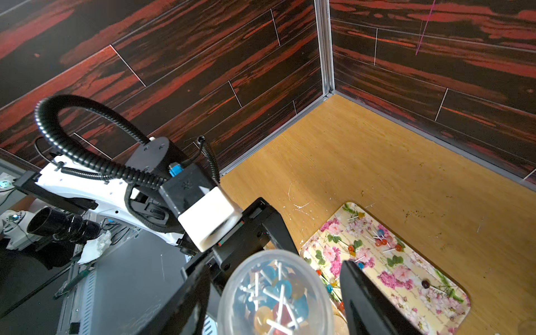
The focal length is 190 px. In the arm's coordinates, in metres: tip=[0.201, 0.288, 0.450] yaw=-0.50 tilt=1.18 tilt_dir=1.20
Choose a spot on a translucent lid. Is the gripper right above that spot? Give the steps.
Translucent lid: pixel (304, 307)
Spot straight below the gripper: (330, 321)
Gap right in the picture: about 0.013 m (measured parallel to the ground, though from here the point appears left of the landing spot)
Gap up in the picture: about -0.013 m (measured parallel to the ground, though from here the point appears above the landing spot)
Picture right, in the arm's axes = (cos(yaw), sin(yaw)) = (cos(-0.50), sin(-0.50)) = (0.878, -0.479)
Picture up, in the arm's axes = (-sin(yaw), cos(yaw)) = (0.479, 0.878)
Move = gap right * picture right + gap up * picture up = 0.013 * (0.878, -0.479) + (-0.013) * (0.479, 0.878) = (0.005, -0.018) m
Target = tip + move = (0.201, 0.288) + (0.005, -0.018) = (0.206, 0.270) m
Length of the move = sqrt(0.005^2 + (-0.018)^2) = 0.019 m
Lined up (within 0.02 m)? 0.019 < 0.02, so yes
